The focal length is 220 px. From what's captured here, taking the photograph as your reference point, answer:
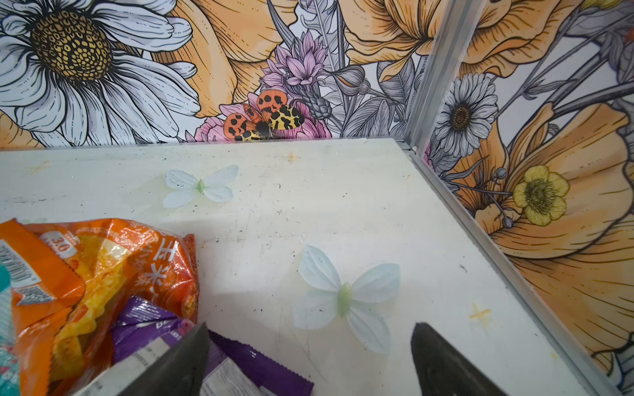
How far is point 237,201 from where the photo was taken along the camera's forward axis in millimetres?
295

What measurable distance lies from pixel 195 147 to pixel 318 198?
24.2cm

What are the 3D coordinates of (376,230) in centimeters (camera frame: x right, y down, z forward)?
(8.0, 2.3, 26.9)

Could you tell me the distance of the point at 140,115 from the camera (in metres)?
0.388

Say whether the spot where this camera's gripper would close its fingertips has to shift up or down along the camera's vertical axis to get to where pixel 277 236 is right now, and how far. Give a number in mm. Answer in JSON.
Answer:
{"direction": "up", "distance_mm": 22}

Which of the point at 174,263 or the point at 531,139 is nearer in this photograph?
the point at 174,263

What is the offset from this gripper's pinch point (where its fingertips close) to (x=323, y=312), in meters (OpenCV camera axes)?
(0.012, 0.035, 0.106)

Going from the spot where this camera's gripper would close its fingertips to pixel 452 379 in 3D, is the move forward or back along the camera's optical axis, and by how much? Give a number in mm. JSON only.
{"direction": "back", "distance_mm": 29}

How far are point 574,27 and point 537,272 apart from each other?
0.821ft

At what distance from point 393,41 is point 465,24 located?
103 mm

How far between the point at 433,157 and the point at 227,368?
18.35 inches

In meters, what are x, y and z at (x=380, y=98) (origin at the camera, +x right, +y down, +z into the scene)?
(0.135, -0.201, 0.426)

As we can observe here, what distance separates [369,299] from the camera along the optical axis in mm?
209

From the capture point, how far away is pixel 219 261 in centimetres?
23.1

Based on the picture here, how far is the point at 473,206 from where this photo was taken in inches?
13.96

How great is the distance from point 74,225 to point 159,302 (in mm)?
75

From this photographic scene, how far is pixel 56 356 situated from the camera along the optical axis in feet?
0.360

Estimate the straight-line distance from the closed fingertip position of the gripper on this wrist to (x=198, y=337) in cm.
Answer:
4.3

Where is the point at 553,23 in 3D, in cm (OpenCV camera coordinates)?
(26.6, -19.2, 24.5)

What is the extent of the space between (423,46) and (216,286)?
18.21 inches

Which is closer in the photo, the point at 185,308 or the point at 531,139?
the point at 185,308

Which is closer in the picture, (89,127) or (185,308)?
(185,308)

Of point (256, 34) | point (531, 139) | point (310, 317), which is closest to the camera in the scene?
point (310, 317)

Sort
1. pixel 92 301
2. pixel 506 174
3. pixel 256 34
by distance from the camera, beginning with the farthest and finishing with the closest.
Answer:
pixel 256 34 > pixel 506 174 > pixel 92 301

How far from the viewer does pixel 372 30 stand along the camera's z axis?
1.153 feet

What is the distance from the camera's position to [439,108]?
411 mm

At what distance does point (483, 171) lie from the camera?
1.100 feet
